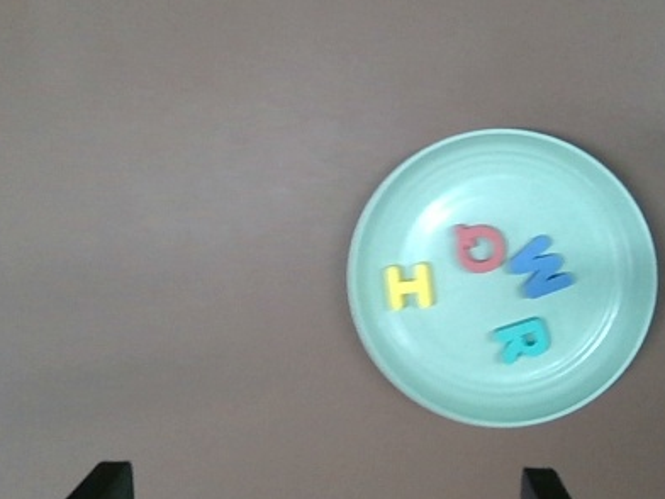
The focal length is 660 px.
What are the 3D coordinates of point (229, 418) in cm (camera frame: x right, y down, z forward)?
(-7.9, 13.2, 51.7)

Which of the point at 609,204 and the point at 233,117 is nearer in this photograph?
the point at 609,204

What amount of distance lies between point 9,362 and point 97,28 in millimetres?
281

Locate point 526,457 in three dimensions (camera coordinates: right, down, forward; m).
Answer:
(0.140, 0.150, 0.464)

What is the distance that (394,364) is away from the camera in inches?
18.08

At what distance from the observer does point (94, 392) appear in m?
0.543

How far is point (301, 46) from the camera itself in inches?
18.41

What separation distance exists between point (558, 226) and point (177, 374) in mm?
309

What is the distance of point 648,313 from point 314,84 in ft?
0.895

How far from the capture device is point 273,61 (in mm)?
474

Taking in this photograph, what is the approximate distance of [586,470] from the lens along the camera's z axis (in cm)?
45.5

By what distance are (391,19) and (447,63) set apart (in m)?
0.049

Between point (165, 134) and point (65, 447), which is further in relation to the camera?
point (65, 447)

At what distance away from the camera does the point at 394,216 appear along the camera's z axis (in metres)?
0.454

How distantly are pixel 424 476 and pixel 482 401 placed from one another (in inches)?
3.11

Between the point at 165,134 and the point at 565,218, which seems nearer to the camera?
the point at 565,218

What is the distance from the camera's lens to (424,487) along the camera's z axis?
1.593ft

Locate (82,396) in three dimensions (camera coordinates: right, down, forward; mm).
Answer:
(-203, 120, 546)

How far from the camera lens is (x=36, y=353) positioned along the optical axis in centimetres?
55.2

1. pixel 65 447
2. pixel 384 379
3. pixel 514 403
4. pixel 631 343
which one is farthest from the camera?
pixel 65 447

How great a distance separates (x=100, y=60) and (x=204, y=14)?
0.294ft

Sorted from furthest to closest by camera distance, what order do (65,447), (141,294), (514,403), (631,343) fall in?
(65,447), (141,294), (514,403), (631,343)

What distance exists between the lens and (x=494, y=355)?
45.5cm
